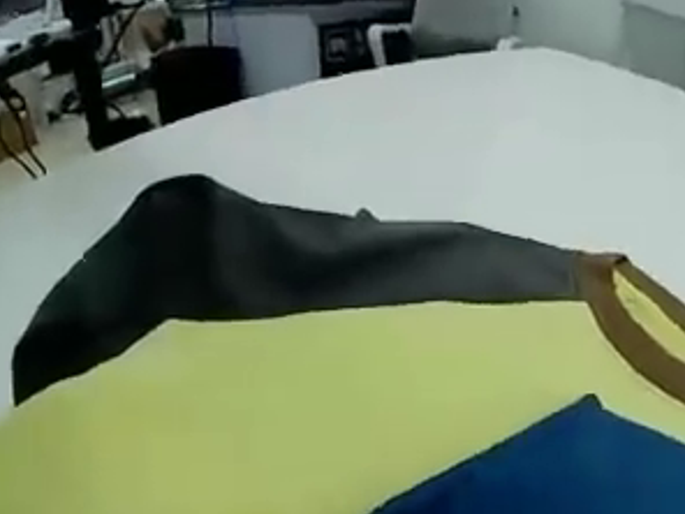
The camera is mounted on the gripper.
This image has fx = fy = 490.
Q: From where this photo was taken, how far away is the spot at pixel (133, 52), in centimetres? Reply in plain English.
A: In this image, the depth of the spot at pixel (133, 52) is roughly 405.0cm.
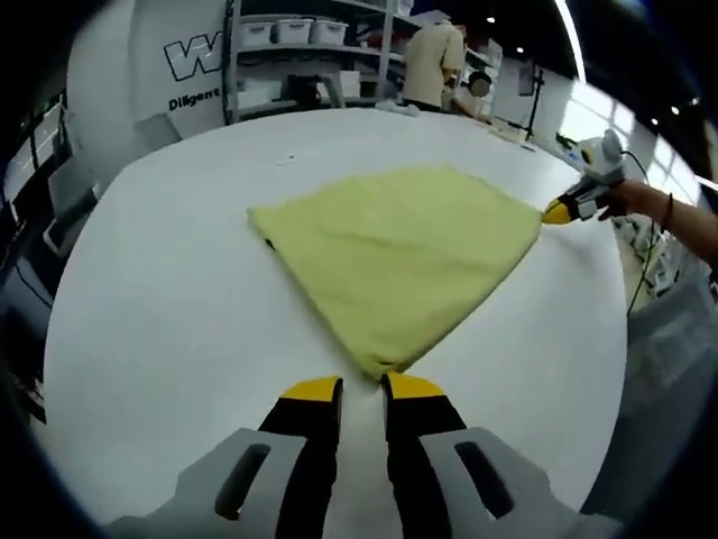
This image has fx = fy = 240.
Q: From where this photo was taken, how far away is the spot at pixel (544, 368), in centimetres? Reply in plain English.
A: In this image, the depth of the spot at pixel (544, 368) is roughly 14.0cm.
